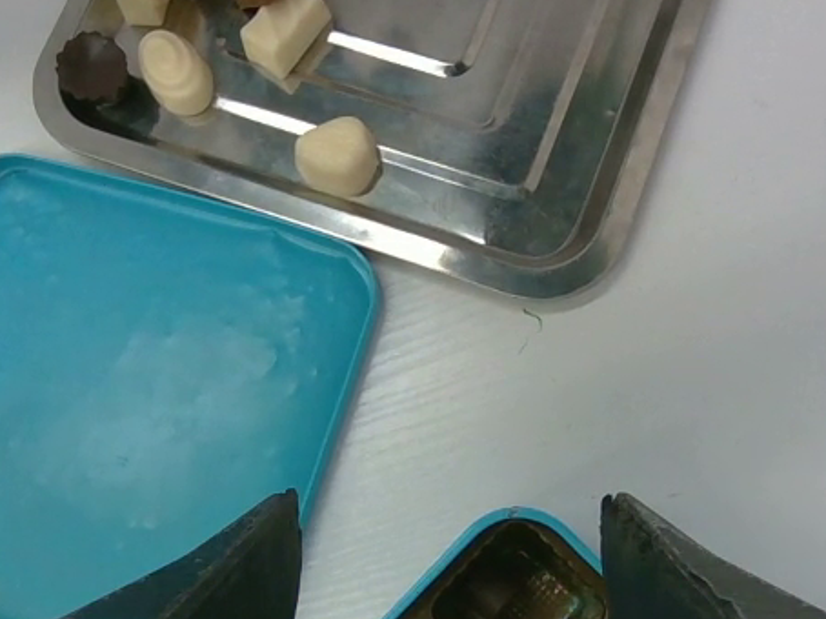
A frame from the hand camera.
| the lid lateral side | Left. |
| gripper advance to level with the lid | 134 millimetres. |
